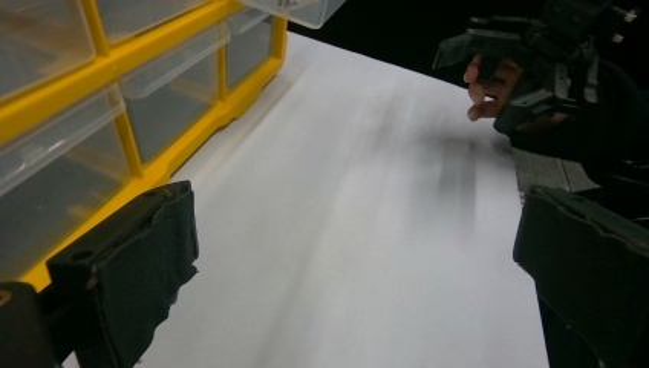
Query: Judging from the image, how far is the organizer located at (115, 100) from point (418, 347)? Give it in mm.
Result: 249 mm
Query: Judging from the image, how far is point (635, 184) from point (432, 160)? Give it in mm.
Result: 242 mm
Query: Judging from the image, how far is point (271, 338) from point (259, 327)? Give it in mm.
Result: 11 mm
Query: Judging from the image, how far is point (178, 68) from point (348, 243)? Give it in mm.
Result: 185 mm
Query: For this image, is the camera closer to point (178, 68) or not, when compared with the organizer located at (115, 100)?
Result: no
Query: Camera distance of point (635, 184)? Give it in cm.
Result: 38.4 cm
